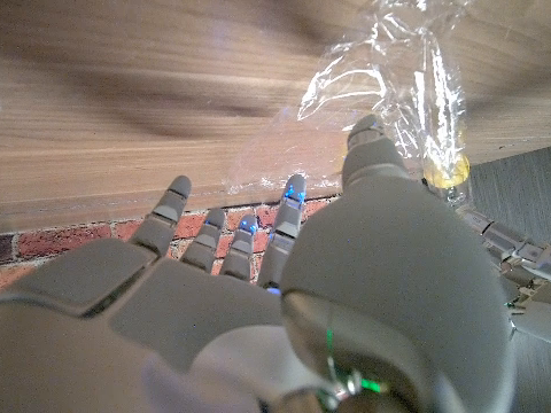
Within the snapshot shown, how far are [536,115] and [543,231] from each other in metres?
1.785

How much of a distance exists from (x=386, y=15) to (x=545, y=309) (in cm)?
28.8

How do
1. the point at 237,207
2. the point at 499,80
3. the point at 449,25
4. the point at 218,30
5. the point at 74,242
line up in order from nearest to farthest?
the point at 218,30 → the point at 449,25 → the point at 499,80 → the point at 74,242 → the point at 237,207

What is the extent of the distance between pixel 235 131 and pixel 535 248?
0.899ft

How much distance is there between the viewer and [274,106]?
0.185 meters

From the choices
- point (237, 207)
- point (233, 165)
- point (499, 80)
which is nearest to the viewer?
point (499, 80)

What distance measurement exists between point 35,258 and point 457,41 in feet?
2.605

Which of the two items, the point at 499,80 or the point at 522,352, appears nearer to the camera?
the point at 499,80

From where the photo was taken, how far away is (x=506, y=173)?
5.694 ft

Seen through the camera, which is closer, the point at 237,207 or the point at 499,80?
the point at 499,80

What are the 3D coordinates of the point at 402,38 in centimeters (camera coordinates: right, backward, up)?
(6.0, -13.1, 7.5)

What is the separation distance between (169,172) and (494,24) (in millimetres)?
290

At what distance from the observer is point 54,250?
56.6 centimetres

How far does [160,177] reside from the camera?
1.021 feet

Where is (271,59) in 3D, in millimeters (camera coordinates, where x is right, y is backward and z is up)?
(-3, -133, 70)

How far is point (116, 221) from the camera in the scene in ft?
2.062

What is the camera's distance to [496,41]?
161mm

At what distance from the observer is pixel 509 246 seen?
0.253 metres

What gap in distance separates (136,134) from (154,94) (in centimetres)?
5.7

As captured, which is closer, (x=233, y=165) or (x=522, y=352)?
(x=233, y=165)

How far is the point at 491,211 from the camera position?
181.3 cm

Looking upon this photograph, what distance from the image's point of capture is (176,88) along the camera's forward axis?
0.462 ft

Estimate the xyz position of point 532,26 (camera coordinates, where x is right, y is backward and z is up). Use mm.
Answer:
(138, -153, 90)
